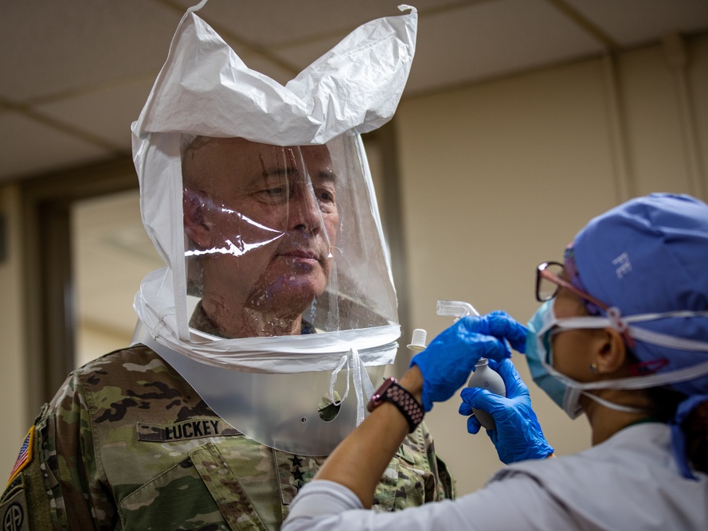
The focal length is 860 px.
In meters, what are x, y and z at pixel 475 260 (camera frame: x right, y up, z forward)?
(0.44, 0.02, 3.10)

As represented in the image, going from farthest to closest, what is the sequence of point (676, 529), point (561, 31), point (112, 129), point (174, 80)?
point (112, 129), point (561, 31), point (174, 80), point (676, 529)

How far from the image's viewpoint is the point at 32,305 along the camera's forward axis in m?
3.74

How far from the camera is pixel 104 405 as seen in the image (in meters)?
1.46

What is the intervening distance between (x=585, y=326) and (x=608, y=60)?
207 cm

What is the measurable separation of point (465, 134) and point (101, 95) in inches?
51.9

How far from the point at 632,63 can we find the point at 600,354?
82.9 inches

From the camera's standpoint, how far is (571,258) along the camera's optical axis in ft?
3.98

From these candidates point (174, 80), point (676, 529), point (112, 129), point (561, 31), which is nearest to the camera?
point (676, 529)

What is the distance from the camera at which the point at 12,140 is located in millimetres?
3347

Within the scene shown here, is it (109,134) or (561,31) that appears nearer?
(561,31)

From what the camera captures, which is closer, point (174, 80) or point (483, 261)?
point (174, 80)

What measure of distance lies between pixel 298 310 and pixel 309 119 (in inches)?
14.0

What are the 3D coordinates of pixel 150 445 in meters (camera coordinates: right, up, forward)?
(-0.35, -0.31, 1.45)

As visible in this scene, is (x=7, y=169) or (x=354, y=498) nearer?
(x=354, y=498)

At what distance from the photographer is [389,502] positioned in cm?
155

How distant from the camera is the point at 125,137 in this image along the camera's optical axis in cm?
340

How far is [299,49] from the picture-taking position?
2.81 meters

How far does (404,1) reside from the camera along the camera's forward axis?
249cm

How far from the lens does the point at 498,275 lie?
305 centimetres

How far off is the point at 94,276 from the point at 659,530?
5.63 m

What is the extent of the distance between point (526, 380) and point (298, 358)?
1.53 meters

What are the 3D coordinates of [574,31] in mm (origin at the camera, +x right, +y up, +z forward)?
(715, 759, 2783)
